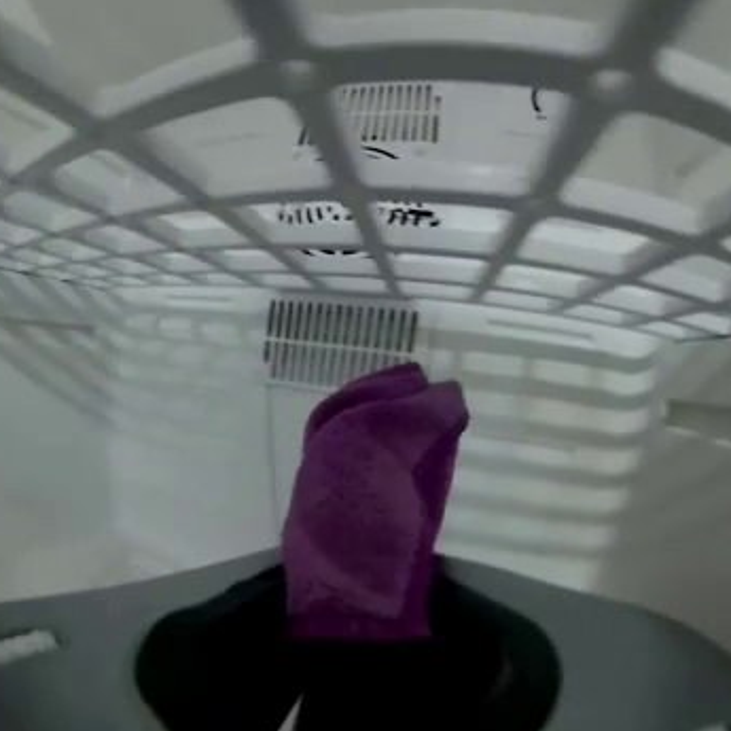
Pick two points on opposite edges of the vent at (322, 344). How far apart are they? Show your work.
Real size ≈ 8.2 cm
Opposite edges: (266, 341), (412, 351)
Size in pixels = sqrt((412 - 266)^2 + (351 - 341)^2) = 146 px
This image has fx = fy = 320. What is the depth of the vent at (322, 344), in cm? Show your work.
Depth = focal length * real size / size in pixels = 320 * 8.2 / 146 = 18.0 cm
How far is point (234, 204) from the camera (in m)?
0.06
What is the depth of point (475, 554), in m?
0.16
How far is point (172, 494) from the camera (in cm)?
19.9
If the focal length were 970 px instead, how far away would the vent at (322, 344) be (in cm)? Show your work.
Depth = focal length * real size / size in pixels = 970 * 8.2 / 146 = 54.5 cm
